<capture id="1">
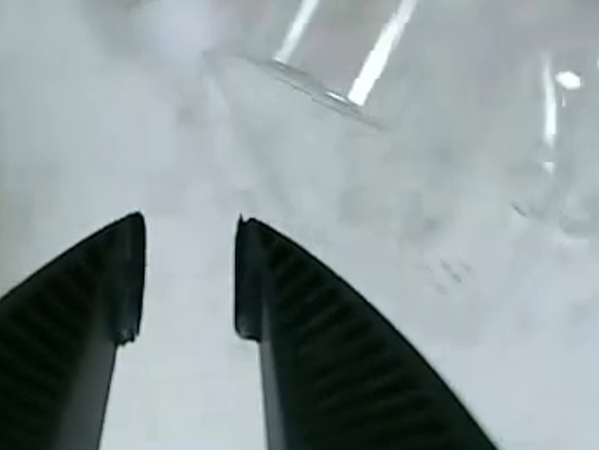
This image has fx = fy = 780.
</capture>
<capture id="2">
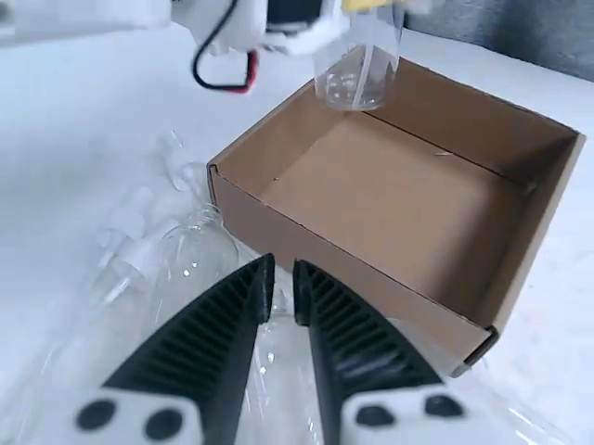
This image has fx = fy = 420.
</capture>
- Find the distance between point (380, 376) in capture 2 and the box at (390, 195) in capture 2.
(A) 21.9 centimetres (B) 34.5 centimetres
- A
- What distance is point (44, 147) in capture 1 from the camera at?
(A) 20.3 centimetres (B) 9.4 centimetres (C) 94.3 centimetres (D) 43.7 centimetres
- A
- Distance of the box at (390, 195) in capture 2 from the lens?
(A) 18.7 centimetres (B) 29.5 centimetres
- B
